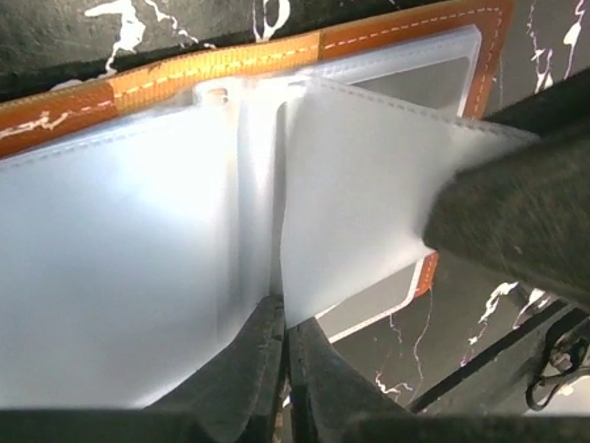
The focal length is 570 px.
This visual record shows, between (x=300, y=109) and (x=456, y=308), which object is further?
(x=456, y=308)

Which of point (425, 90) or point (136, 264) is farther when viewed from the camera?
point (425, 90)

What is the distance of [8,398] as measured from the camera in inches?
4.45

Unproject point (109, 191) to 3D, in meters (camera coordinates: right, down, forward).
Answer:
(-0.034, -0.005, 0.104)

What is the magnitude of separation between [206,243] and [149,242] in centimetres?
1.4

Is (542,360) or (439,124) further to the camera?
(542,360)

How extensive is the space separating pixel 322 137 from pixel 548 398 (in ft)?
1.298

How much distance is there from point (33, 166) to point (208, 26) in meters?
0.039

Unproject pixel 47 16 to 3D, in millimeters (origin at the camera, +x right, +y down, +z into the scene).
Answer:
(-38, -31, 88)

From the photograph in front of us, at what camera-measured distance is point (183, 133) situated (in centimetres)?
10.8

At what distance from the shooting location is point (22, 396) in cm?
11.5

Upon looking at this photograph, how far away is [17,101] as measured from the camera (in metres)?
0.089

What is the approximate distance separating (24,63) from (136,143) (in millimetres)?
22

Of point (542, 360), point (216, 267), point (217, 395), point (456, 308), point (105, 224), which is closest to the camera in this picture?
point (217, 395)

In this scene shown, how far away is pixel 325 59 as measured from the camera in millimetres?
120

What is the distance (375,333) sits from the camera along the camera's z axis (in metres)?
0.212

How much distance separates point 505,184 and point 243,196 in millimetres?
55

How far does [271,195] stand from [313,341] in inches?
1.35

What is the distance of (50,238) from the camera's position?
0.335 ft

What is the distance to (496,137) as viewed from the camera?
0.109 metres

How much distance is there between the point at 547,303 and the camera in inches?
12.34

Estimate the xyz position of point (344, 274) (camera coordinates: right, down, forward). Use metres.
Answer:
(0.012, 0.012, 0.134)

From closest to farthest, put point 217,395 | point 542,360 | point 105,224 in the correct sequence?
point 217,395 → point 105,224 → point 542,360
